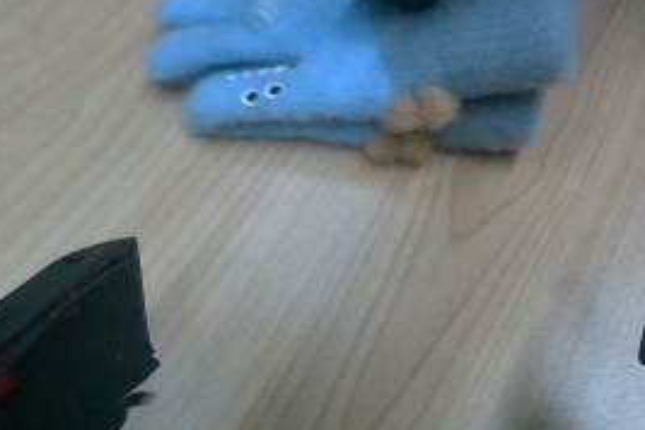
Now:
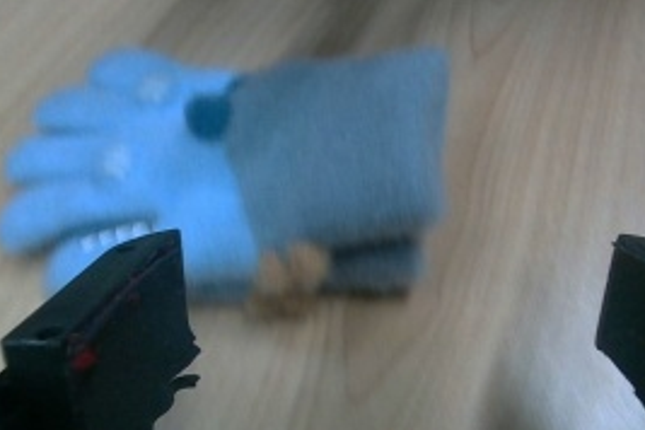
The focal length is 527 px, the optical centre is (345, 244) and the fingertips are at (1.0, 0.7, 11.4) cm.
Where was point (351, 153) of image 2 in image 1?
[498, 6]
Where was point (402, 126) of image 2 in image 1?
out of view
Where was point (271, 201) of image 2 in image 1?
[414, 46]
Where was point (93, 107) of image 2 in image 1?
out of view
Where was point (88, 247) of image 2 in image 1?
[233, 82]
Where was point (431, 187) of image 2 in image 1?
[567, 42]
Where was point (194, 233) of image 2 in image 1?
[334, 73]
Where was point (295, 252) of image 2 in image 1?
[428, 95]
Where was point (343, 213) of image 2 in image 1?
[481, 62]
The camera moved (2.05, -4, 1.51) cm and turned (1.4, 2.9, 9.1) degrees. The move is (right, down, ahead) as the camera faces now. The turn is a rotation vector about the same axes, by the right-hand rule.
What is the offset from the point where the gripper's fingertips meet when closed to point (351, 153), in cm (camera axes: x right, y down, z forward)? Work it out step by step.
Match in image 1: (498, 6)
Lens distortion: small
Corrected for the turn = (498, 6) rotated by (-1.4, -2.9, -9.1) degrees = (431, 5)
Shift in y = 5 - 153 = -148 px
Pixels from centre = 5 - 244 = -239 px
Depth = (focal length · move down - pixels from centre · move ahead) / shift = (527 · (-4) - (-239) · 1.51) / (-148) = (-2108 - (-360.89)) / (-148) = -1747.11 / (-148) = 11.8 cm
Right of the camera = (x - centre x) · depth / focal length = (351 - 345) · 11.8 / 527 = 0.1 cm
Down from the camera = (y - centre y) · depth / focal length = (153 - 244) · 11.8 / 527 = -2.0 cm
From the fingertips = (right, down, depth) - fingertips = (0.1, -2.0, 11.8) - (1.0, 0.7, 11.4) = (-0.9, -2.7, 0.4) cm
Between the fingers? no
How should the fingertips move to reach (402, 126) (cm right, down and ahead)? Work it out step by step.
Match in image 1: out of view, so can't triangulate
Depth by eye ≈ 12.5 cm
Right of the camera = (x - centre x) · depth / focal length = (402 - 345) · 12.5 / 527 = 1.4 cm
Down from the camera = (y - centre y) · depth / focal length = (126 - 244) · 12.5 / 527 = -2.8 cm
From the fingertips = (right, down, depth) - fingertips = (1.4, -2.8, 12.5) - (1.0, 0.7, 11.4) = (0.4, -3.5, 1.1) cm
Between the fingers? no
